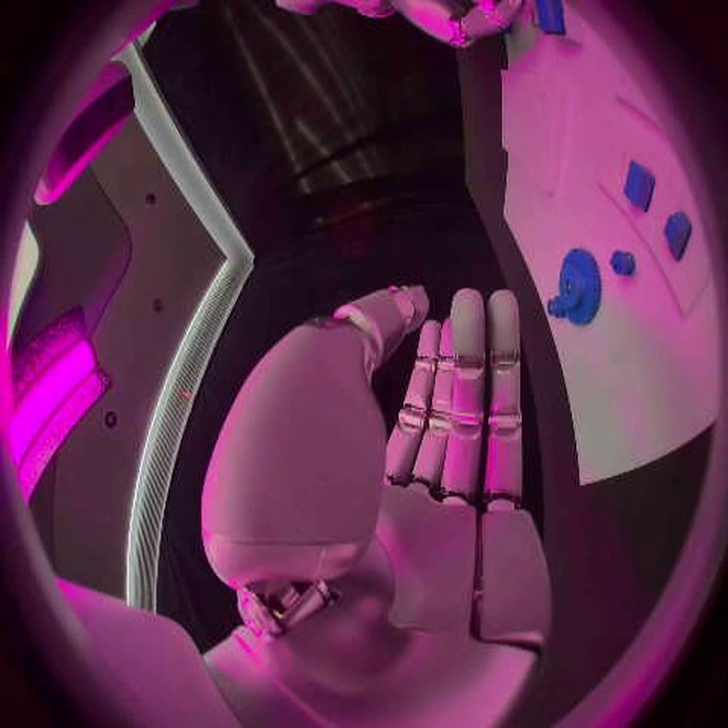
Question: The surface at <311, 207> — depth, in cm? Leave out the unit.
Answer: 125.7

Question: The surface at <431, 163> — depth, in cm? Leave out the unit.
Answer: 91.2

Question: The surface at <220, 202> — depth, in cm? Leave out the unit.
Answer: 122.8

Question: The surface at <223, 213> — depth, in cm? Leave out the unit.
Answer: 126.8

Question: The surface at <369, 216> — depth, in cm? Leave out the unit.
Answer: 115.2

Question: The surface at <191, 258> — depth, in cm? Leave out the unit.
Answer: 108.4

